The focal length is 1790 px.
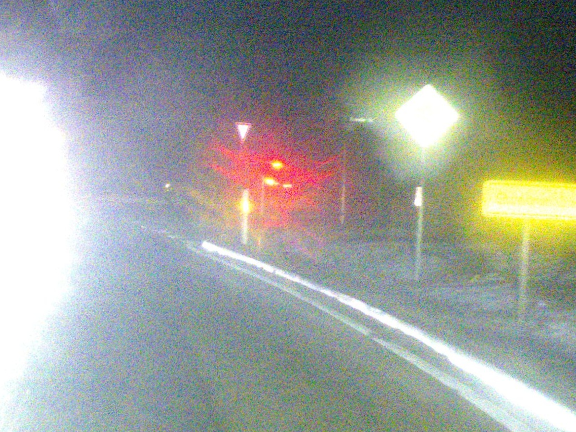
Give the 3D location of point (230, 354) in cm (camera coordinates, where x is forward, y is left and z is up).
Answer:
(1486, 48, -114)

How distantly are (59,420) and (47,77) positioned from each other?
219ft

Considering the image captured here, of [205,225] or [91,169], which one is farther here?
[91,169]

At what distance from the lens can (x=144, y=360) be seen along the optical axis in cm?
1436

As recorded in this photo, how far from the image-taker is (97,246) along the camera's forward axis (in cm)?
7711

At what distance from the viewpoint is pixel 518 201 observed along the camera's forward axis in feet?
57.6

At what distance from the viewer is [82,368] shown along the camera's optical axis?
1370cm

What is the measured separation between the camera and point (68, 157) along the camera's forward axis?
76954mm

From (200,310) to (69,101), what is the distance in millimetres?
58143

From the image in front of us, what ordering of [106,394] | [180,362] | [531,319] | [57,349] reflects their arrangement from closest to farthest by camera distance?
[106,394]
[180,362]
[57,349]
[531,319]

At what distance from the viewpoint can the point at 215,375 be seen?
13587mm

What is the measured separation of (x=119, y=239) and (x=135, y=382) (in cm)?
6512

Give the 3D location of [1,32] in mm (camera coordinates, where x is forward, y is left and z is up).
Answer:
(76148, 12269, 7836)

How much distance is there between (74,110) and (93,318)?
59.0 metres

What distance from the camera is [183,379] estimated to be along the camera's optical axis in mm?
13154

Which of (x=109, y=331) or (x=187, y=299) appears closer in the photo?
(x=109, y=331)

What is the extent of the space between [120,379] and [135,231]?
64220 millimetres

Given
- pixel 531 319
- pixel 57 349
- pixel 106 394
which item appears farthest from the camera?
pixel 531 319

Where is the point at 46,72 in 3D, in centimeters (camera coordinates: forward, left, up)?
(7656, 1042, 614)

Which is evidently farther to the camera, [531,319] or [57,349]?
[531,319]

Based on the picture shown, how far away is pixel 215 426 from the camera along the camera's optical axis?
1073cm

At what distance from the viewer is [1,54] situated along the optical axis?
7639 centimetres

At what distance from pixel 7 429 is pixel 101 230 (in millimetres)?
66696
